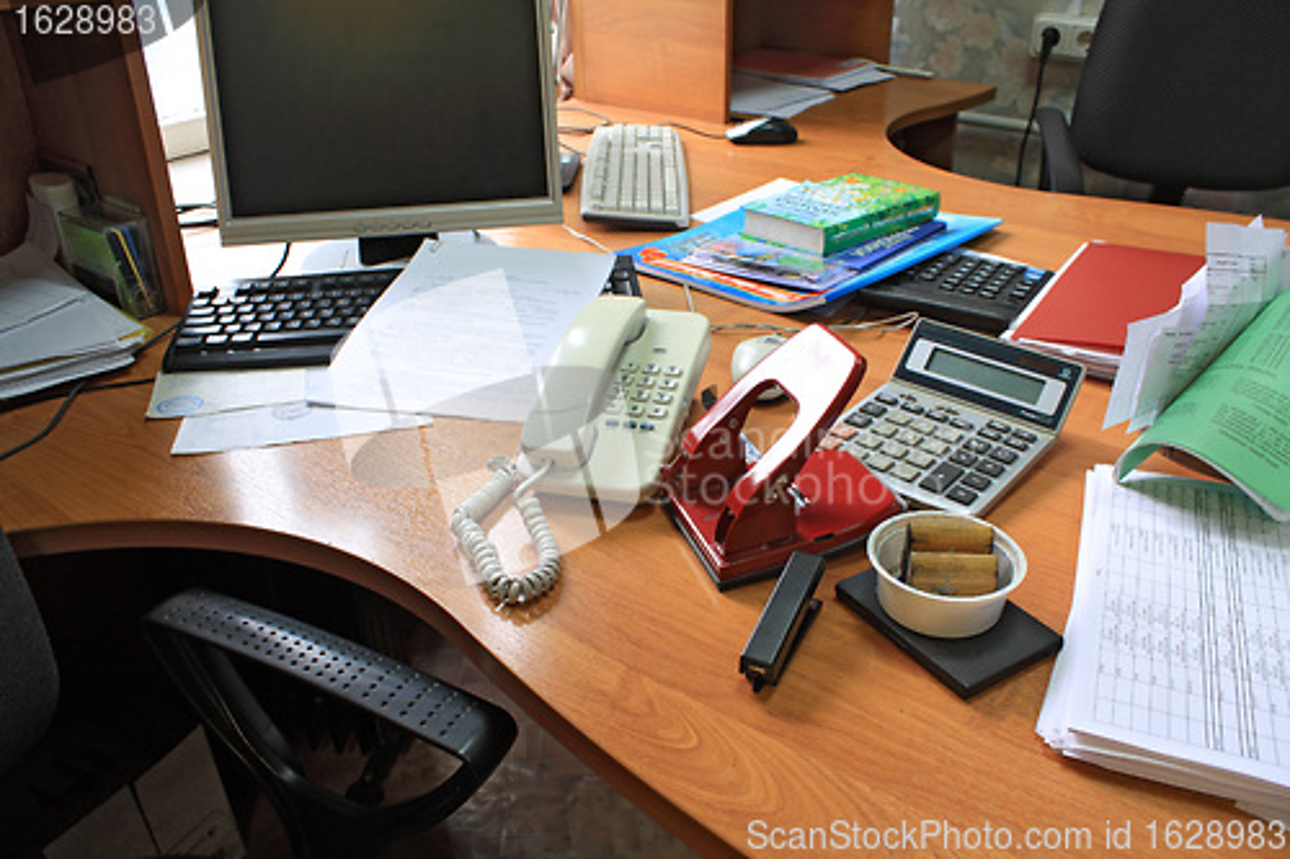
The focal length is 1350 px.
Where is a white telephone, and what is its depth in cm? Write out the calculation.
Location: (592, 426)
Edge pixels: (486, 584), (677, 310)
Size in pixels = √((677 - 486)² + (584 - 310)²) = 334 px
Actual size ≈ 23.5 cm
Distance from the camera = focal length · actual size / size in pixels = 1350 · 23.5 / 334 = 95.0 cm
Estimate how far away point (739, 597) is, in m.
0.854
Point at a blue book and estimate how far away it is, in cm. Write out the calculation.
Location: (785, 297)
Edge pixels: (638, 269), (1002, 220)
Size in pixels = √((1002 - 638)² + (269 - 220)²) = 367 px
Actual size ≈ 34.3 cm
Distance from the camera = focal length · actual size / size in pixels = 1350 · 34.3 / 367 = 126.2 cm
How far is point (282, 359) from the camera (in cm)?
109.8
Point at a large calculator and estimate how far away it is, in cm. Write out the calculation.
Location: (961, 419)
Edge pixels: (824, 444), (1082, 377)
Size in pixels = √((1082 - 824)² + (444 - 377)²) = 267 px
Actual size ≈ 19.0 cm
Distance from the camera = focal length · actual size / size in pixels = 1350 · 19.0 / 267 = 96.1 cm
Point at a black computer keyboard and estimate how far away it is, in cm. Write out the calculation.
Location: (292, 318)
Edge pixels: (174, 339), (633, 266)
Size in pixels = √((633 - 174)² + (339 - 266)²) = 465 px
Actual size ≈ 39.0 cm
Distance from the camera = focal length · actual size / size in pixels = 1350 · 39.0 / 465 = 113.2 cm
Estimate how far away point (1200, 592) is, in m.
0.834
